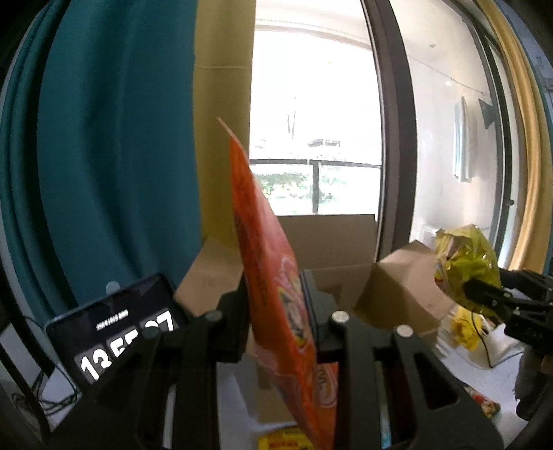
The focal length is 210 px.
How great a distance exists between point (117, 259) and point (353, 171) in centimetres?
205.8

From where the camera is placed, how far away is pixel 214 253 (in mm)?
345

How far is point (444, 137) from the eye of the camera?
4.602ft

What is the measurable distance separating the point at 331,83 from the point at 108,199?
2154 mm

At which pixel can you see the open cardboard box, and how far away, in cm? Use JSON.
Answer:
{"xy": [332, 242], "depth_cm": 44.3}

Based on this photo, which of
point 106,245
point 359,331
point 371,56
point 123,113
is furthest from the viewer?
point 371,56

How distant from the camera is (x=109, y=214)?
0.791 feet

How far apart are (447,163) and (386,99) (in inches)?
69.58

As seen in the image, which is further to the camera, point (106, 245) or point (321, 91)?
point (321, 91)

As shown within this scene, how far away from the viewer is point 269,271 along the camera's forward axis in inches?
3.03

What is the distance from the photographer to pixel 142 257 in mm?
285

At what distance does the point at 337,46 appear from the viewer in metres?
1.531

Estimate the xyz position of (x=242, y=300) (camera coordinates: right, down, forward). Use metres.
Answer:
(-0.015, 0.034, 0.090)

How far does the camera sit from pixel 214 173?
30.1cm

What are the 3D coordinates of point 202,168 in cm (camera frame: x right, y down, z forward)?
(-10.7, -8.1, 28.7)

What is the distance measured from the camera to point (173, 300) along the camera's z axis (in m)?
0.316

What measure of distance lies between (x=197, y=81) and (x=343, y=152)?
1934 millimetres

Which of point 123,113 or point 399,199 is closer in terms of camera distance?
point 123,113
